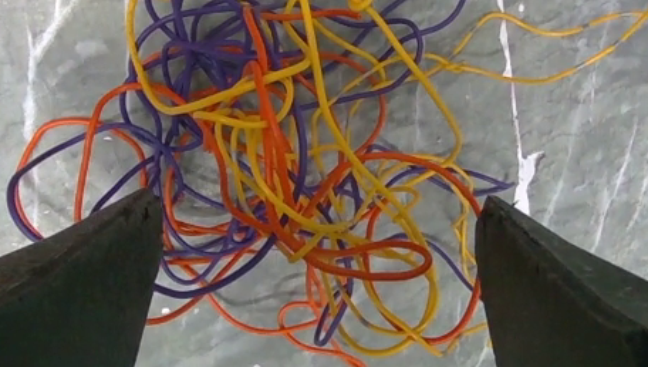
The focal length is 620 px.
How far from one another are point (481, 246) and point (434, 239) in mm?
110

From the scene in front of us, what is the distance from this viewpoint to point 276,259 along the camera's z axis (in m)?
0.24

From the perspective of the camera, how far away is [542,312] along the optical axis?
100 millimetres

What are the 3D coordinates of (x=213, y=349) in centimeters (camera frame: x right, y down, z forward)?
(-4.2, 6.3, 24.4)

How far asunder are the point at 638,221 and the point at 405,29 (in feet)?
0.47

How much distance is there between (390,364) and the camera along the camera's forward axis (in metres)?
0.27

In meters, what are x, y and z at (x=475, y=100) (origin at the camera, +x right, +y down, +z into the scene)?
(0.059, -0.032, 0.234)

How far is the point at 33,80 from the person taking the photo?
0.641 ft

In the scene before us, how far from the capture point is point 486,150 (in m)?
0.24

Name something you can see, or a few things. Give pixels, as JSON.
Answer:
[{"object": "cables", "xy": [282, 141]}]

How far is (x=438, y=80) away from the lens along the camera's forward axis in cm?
22.8

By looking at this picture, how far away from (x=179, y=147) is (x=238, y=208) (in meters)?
0.03

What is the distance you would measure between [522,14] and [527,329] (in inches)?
6.07

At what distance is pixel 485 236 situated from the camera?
13.9 cm

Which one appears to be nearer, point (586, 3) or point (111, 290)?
point (111, 290)

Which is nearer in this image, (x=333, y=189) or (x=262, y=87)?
(x=262, y=87)

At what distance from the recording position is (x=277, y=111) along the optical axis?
20.3cm

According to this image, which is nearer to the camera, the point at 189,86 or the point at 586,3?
the point at 189,86
